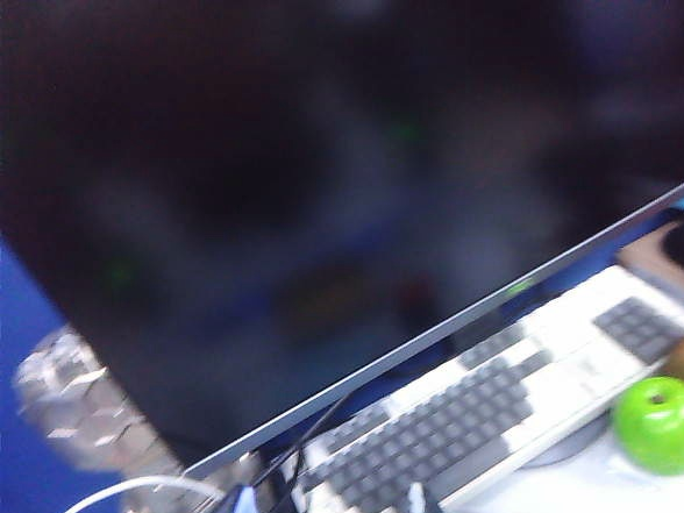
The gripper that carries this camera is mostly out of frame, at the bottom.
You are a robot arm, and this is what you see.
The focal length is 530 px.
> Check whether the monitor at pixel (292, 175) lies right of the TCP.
No.
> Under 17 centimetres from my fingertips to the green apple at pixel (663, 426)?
No.
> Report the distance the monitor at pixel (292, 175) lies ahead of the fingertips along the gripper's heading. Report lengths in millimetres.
250
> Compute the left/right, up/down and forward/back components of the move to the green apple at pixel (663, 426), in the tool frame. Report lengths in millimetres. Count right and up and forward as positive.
236, -234, 258
